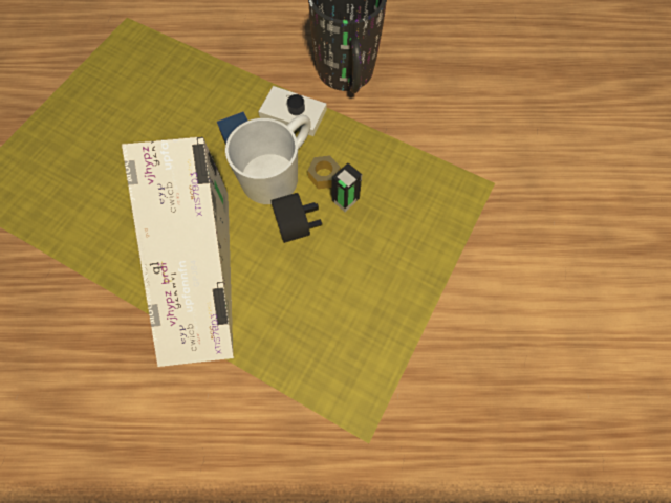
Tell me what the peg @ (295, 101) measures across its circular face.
about 2.1 cm

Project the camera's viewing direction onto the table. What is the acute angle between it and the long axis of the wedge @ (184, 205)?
about 7 degrees

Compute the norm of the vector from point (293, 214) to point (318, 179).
about 6.1 cm

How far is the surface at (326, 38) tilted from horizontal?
about 88 degrees

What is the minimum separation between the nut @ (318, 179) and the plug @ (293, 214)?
about 2.2 cm

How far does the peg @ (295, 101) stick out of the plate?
about 1.3 cm

